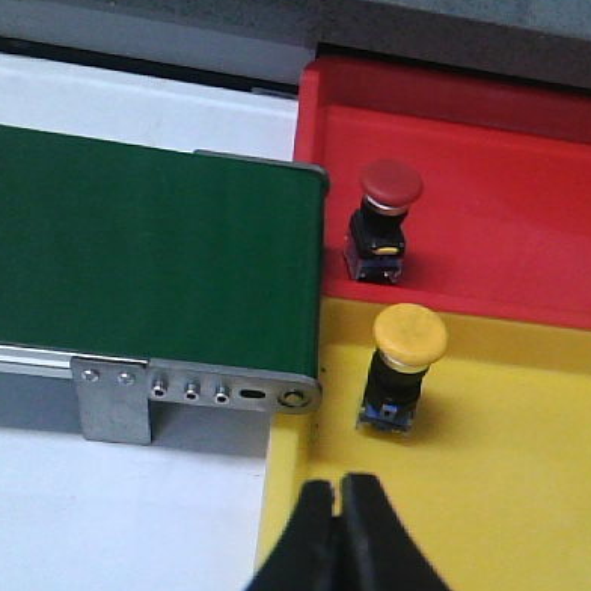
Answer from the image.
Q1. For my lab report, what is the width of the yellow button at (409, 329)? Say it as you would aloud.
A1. Thirty-six millimetres.

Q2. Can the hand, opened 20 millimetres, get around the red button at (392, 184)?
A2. No.

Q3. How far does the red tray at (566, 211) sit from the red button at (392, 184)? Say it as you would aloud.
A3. One hundred ninety-two millimetres.

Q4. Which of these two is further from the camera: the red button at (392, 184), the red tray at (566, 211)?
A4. The red tray.

